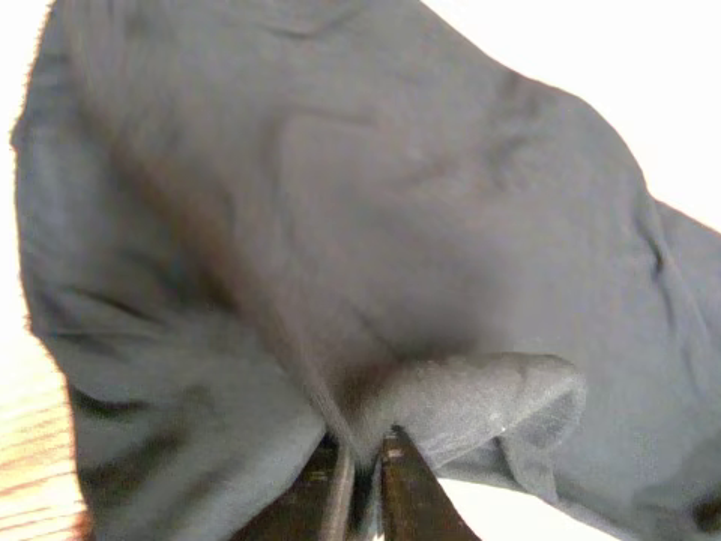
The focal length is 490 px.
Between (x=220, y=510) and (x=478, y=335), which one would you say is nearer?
(x=220, y=510)

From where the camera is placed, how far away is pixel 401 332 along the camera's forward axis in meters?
0.26

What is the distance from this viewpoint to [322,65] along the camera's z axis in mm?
252

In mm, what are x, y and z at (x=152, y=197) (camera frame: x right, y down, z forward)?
(-94, -33, 223)

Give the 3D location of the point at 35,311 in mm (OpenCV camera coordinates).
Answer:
(-140, 18, 212)

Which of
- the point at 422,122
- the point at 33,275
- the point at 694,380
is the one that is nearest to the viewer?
the point at 33,275

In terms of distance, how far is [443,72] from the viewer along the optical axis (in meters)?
0.27

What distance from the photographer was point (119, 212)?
221mm

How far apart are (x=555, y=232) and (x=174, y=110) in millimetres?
217

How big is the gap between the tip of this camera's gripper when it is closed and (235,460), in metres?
0.16

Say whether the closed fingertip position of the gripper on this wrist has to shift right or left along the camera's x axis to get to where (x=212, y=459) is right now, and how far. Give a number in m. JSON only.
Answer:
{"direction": "left", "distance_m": 0.070}

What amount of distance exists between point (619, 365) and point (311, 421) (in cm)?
20.3

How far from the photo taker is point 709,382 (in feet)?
1.11

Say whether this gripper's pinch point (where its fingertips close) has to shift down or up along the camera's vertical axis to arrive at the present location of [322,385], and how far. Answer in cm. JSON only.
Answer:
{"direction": "down", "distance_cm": 2.3}

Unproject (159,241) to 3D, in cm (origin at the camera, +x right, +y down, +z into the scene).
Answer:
(-9.1, -1.3, 22.5)

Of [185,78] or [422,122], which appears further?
[422,122]

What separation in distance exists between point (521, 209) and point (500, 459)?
0.14 m

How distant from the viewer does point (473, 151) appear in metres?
0.28

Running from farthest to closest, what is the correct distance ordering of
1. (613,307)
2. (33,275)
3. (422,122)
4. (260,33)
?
(613,307) → (422,122) → (260,33) → (33,275)

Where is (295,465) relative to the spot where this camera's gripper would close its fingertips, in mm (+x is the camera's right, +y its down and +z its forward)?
(-33, 61, 143)

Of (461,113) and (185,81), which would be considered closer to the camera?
(185,81)

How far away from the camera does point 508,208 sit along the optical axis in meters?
0.28

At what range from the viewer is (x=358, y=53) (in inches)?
10.19

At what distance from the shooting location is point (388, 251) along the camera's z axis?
26.0 centimetres

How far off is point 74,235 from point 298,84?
0.13 metres

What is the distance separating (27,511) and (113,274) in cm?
10.9

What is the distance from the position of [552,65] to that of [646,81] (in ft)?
0.27
